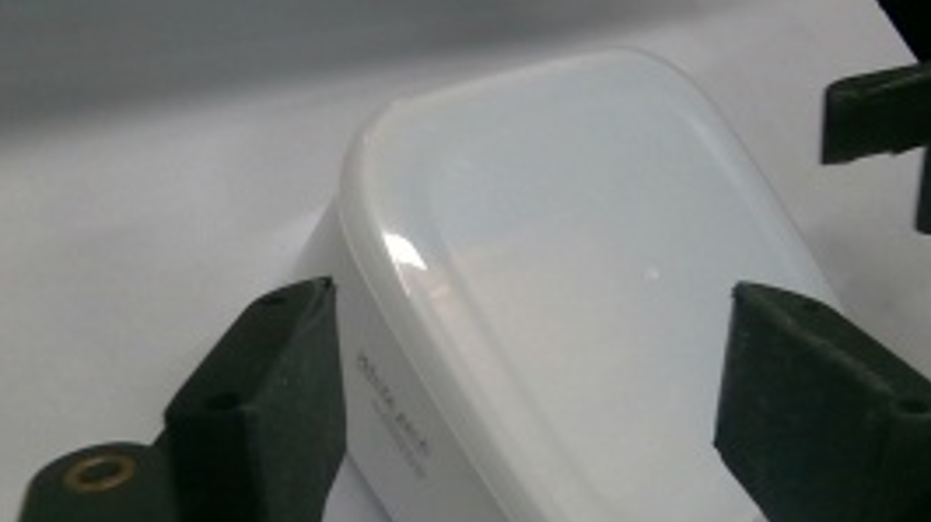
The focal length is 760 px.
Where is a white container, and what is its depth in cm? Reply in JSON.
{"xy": [558, 211], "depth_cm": 16.4}
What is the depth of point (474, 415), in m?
0.136
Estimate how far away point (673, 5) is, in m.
0.351
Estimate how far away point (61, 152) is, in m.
0.178
